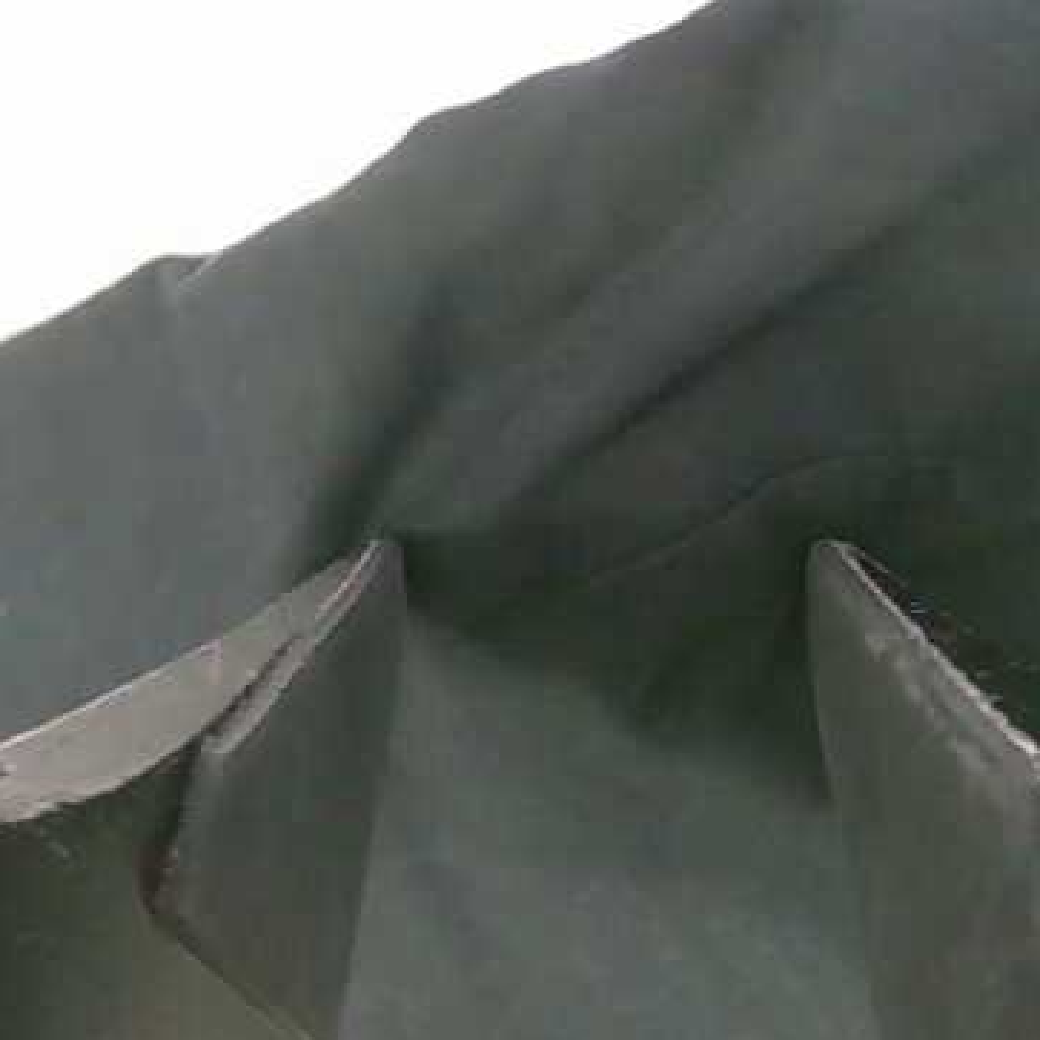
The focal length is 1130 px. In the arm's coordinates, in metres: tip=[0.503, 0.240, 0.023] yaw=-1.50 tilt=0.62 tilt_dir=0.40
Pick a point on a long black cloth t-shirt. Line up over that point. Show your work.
Long black cloth t-shirt: at (1038, 250)
Where the gripper would land: (602, 563)
Error right in the picture ≈ 0.050 m
Error up in the picture ≈ 0.043 m
Picture right, in the arm's axes = (cos(yaw), sin(yaw)) = (cos(-1.50), sin(-1.50)) = (0.071, -0.997)
Picture up, in the arm's axes = (-sin(yaw), cos(yaw)) = (0.997, 0.071)
Move = error right × picture right + error up × picture up = 0.050 × (0.071, -0.997) + 0.043 × (0.997, 0.071) = (0.046, -0.047) m
Target = tip + move = (0.503, 0.240) + (0.046, -0.047) = (0.549, 0.193) m
Length of the move = √(0.046² + (-0.047)²) = 0.066 m
Lined up before the move (within 0.02 m)? 0.066 ≥ 0.02, so no
